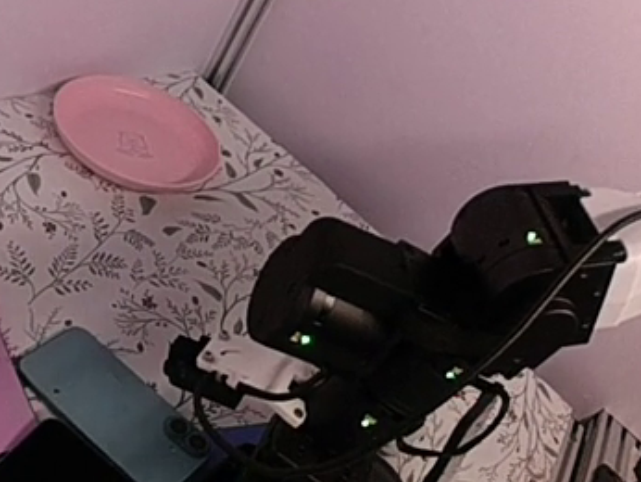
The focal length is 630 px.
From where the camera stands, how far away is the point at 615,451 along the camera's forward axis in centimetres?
72.5

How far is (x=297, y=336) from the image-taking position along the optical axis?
0.293m

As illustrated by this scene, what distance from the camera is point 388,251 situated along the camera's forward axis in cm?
31.1

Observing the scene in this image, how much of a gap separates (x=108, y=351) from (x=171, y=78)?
1.603 feet

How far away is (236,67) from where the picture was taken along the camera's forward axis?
2.983 feet

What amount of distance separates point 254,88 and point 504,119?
1.214 feet

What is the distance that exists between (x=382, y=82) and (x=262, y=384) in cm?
54.2

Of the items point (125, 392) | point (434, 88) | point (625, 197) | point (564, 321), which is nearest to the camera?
point (564, 321)

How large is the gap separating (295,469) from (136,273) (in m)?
0.273

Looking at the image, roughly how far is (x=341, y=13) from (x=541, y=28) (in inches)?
10.53

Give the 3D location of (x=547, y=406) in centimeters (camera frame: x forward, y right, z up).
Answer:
(72.4, 27.8, -20.4)

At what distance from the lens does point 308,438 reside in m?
0.362

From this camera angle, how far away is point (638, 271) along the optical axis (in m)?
0.280

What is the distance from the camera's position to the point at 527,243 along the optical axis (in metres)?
0.284

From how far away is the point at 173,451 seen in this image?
41.7 centimetres

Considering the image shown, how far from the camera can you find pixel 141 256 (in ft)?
1.854

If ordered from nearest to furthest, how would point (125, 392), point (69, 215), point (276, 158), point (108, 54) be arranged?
point (125, 392), point (69, 215), point (108, 54), point (276, 158)

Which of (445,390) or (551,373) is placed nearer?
(445,390)

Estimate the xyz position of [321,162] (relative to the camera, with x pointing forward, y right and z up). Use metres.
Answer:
(0.884, 0.001, 0.111)

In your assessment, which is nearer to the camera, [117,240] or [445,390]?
[445,390]

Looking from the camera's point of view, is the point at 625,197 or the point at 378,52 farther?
the point at 378,52

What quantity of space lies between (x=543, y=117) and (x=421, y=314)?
1.666 feet

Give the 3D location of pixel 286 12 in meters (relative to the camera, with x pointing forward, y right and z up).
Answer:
(0.842, -0.047, 0.319)
